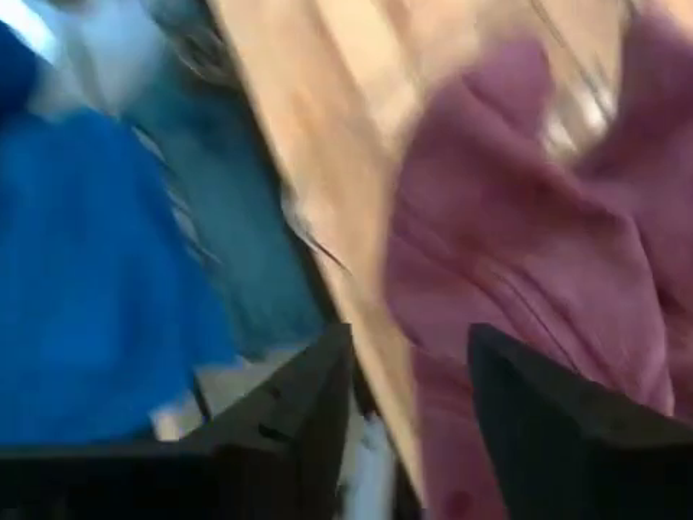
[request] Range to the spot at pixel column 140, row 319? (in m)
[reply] 0.527 m.
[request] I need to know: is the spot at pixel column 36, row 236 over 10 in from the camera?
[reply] Yes.
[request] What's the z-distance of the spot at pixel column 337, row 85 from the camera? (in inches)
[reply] 14.1 in.
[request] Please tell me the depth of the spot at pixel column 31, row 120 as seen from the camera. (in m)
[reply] 0.549 m.
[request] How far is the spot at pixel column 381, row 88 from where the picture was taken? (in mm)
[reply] 335 mm.
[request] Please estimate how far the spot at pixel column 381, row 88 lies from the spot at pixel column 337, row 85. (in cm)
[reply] 4.2 cm.
